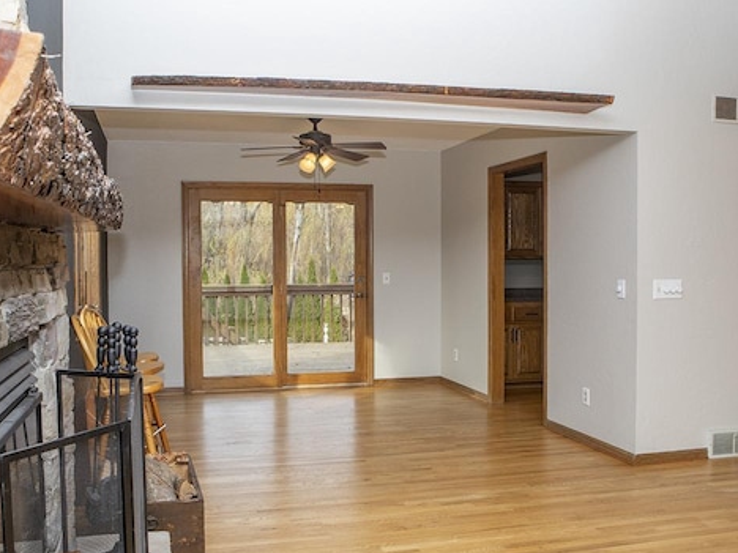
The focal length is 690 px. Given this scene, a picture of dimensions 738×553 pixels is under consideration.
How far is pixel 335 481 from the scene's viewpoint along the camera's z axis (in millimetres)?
4122

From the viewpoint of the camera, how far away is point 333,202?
23.8ft

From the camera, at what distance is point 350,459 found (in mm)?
4591

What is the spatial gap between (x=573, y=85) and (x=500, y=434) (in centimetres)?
260

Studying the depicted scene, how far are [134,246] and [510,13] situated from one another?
425 cm

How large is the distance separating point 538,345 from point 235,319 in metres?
3.05

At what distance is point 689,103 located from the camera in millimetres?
4576

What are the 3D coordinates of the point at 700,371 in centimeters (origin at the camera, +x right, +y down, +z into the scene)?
(219, 63, 466)

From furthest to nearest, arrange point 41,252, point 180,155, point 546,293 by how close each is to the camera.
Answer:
point 180,155, point 546,293, point 41,252

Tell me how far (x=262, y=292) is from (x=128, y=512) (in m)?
5.47

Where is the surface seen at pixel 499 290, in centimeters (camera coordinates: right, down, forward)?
(118, 13, 637)

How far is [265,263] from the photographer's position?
7060 millimetres

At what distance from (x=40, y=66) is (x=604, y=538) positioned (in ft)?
10.6

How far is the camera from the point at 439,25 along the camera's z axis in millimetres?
3862

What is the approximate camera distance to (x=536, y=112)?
4110 mm

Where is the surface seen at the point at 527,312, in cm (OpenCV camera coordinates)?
(156, 36, 688)

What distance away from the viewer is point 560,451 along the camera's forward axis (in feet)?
15.8

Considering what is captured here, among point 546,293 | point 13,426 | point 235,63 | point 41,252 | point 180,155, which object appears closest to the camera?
point 13,426

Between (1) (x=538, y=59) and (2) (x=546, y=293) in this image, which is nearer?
(1) (x=538, y=59)

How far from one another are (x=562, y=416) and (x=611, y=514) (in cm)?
171

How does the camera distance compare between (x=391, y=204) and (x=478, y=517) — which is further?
(x=391, y=204)

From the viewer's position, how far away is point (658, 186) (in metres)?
4.52
